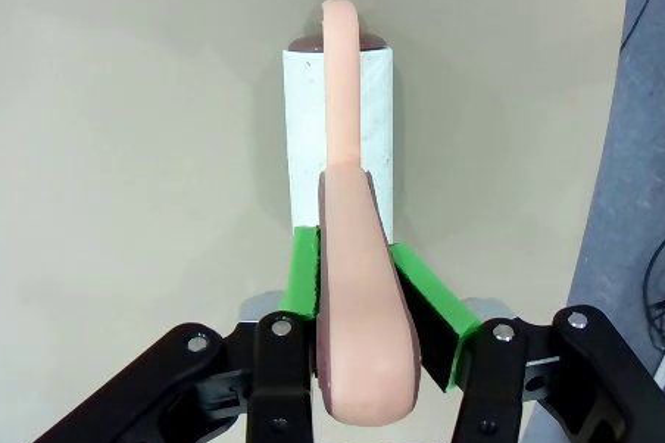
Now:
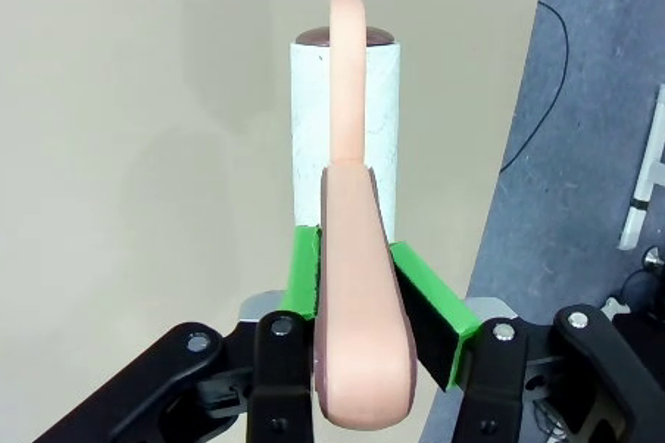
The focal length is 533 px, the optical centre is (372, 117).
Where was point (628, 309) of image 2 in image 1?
out of view
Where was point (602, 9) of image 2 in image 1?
out of view
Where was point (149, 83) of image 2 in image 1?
[116, 91]
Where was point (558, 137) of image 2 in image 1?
[656, 34]
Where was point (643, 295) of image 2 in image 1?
out of view
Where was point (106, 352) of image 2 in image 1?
hidden
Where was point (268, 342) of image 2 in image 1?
on the gripper
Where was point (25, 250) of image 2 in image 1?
[35, 298]
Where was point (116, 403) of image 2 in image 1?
on the gripper
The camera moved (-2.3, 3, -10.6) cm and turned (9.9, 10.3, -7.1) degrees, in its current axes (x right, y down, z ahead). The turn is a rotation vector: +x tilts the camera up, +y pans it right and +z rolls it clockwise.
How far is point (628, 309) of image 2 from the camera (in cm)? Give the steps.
Match in image 1: out of view, so can't triangulate
Estimated depth: about 153.1 cm
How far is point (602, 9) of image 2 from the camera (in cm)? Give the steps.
Match in image 1: out of view, so can't triangulate
Estimated depth: about 144.1 cm
